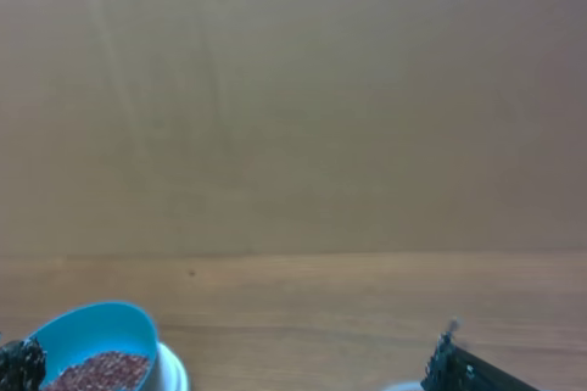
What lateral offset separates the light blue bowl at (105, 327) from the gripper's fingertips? Left by 15.5 centimeters.
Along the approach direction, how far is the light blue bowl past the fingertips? 28.6 centimeters.
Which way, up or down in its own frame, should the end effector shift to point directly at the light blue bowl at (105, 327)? Down.
